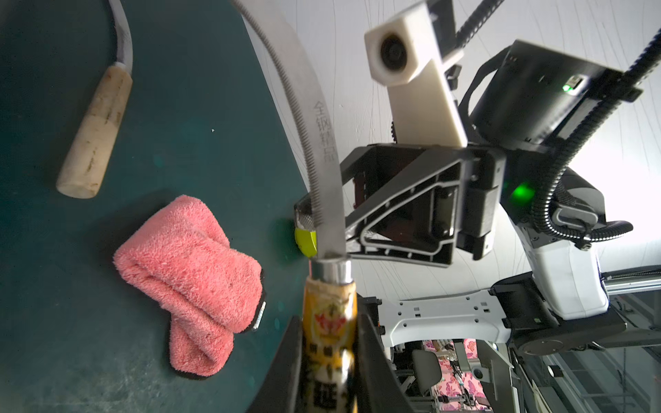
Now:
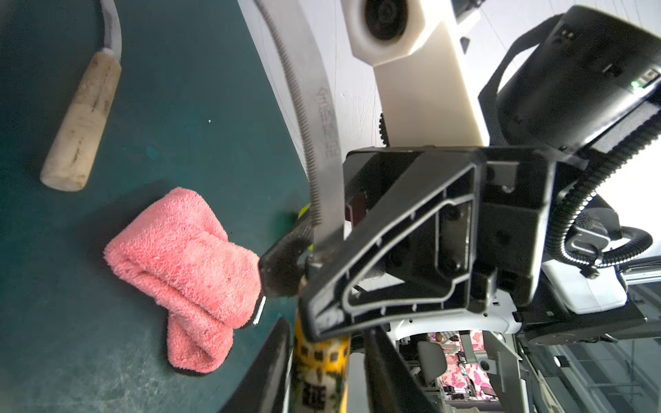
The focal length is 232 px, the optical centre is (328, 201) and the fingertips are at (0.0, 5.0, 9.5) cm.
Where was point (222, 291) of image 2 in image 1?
[224, 296]
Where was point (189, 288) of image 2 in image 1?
[193, 293]
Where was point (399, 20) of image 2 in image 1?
[402, 57]
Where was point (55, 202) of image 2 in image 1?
[68, 209]
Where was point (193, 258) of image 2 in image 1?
[198, 263]
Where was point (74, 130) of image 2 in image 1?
[89, 141]
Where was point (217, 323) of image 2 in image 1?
[219, 327]
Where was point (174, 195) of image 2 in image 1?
[180, 202]
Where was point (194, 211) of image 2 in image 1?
[198, 218]
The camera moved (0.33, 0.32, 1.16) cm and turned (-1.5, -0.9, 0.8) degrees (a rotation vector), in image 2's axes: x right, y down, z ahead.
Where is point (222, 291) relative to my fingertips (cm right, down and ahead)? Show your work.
Same point in image 1: (224, 296)
Lens distortion: small
With the camera's turn undone = (224, 296) rotated by (1.5, 0.9, -0.8) degrees = (231, 290)
Disparity in x = 231 - 222 = 9 px, too small to triangulate
Depth by eye: about 20.3 cm
Right of the camera: about -9.3 cm
Down from the camera: about 7.4 cm
From the fingertips = (right, down, depth) - fingertips = (-9.3, 7.4, 20.3) - (0.0, 5.0, 9.5) = (-9.3, 2.4, 10.8) cm
Between the fingers? no
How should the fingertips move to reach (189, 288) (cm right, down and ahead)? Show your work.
Same point in image 1: (193, 293)
Lens distortion: small, but non-square pixels can throw off triangulation
Depth by eye: about 18.8 cm
Right of the camera: about -11.3 cm
Down from the camera: about 6.7 cm
From the fingertips = (right, down, depth) - fingertips = (-11.3, 6.7, 18.8) - (0.0, 5.0, 9.5) = (-11.3, 1.7, 9.3) cm
Between the fingers? no
